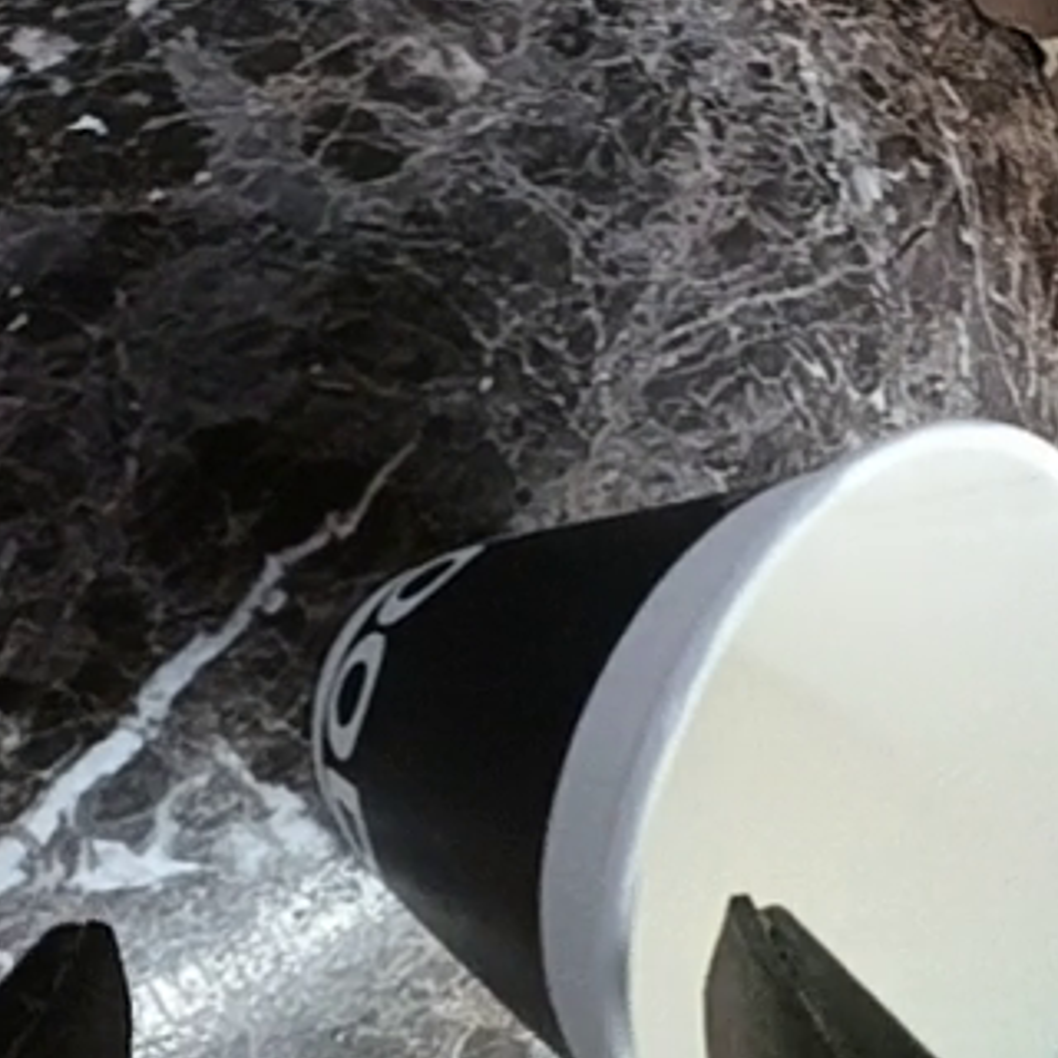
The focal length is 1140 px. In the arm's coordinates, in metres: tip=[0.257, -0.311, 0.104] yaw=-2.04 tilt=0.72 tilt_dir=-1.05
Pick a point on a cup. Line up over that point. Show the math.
Cup: pixel (861, 699)
Spot straight below the gripper: (177, 796)
Error right in the image ≈ 0.067 m
Error up in the image ≈ 0.018 m
Image right, in the arm's axes = (cos(yaw), sin(yaw)) = (cos(-2.04), sin(-2.04)) = (-0.452, -0.892)
Image up, in the arm's axes = (-sin(yaw), cos(yaw)) = (0.892, -0.452)
Move = error right × image right + error up × image up = 0.067 × (-0.452, -0.892) + 0.018 × (0.892, -0.452) = (-0.014, -0.068) m
New position = tip + move = (0.257, -0.311) + (-0.014, -0.068) = (0.243, -0.379) m
Distance to move = √((-0.014)² + (-0.068)²) = 0.069 m
Lined up before the move (within 0.02 m)? 0.069 ≥ 0.02, so no
